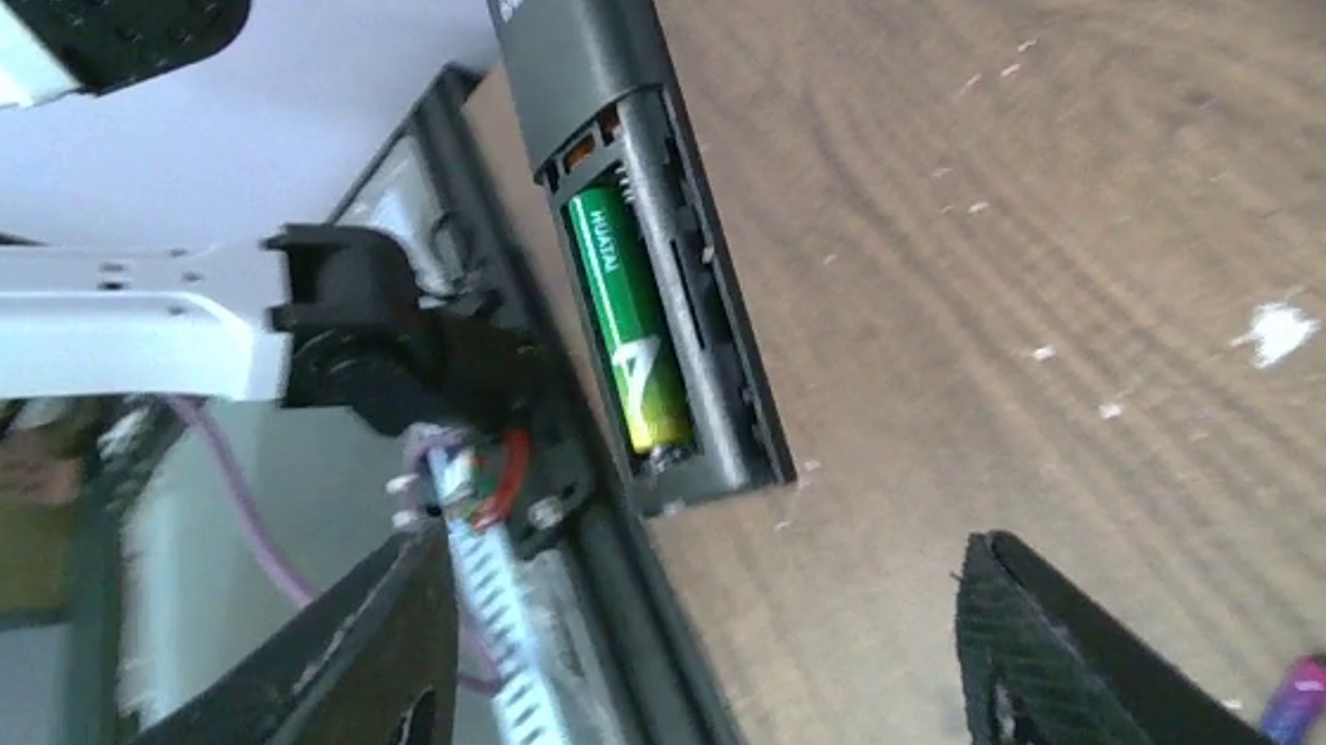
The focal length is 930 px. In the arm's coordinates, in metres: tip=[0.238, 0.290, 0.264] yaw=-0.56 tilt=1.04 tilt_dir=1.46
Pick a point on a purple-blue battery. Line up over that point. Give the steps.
Purple-blue battery: pixel (1315, 679)
Going straight down, the gripper lands at: (1241, 658)
Offset right in the image ~ 0.018 m
Offset up in the image ~ -0.006 m
Image right, in the arm's axes = (cos(yaw), sin(yaw)) = (cos(-0.56), sin(-0.56)) = (0.847, -0.531)
Image up, in the arm's axes = (-sin(yaw), cos(yaw)) = (0.531, 0.847)
Move = offset right * image right + offset up * image up = 0.018 * (0.847, -0.531) + (-0.006) * (0.531, 0.847) = (0.012, -0.015) m
Target = tip + move = (0.238, 0.290) + (0.012, -0.015) = (0.250, 0.275) m
Length of the move = sqrt(0.012**2 + (-0.015)**2) = 0.019 m
Already lined up (within 0.02 m)? 0.019 < 0.02, so yes
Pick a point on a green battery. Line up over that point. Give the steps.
Green battery: pixel (620, 278)
Going straight down, the gripper lands at: (1241, 658)
Offset right in the image ~ -0.035 m
Offset up in the image ~ 0.049 m
Image right, in the arm's axes = (cos(yaw), sin(yaw)) = (cos(-0.56), sin(-0.56)) = (0.847, -0.531)
Image up, in the arm's axes = (-sin(yaw), cos(yaw)) = (0.531, 0.847)
Move = offset right * image right + offset up * image up = -0.035 * (0.847, -0.531) + 0.049 * (0.531, 0.847) = (-0.004, 0.060) m
Target = tip + move = (0.238, 0.290) + (-0.004, 0.060) = (0.234, 0.350) m
Length of the move = sqrt((-0.004)**2 + 0.060**2) = 0.060 m
Already lined up (within 0.02 m)? 0.060 >= 0.02, so no
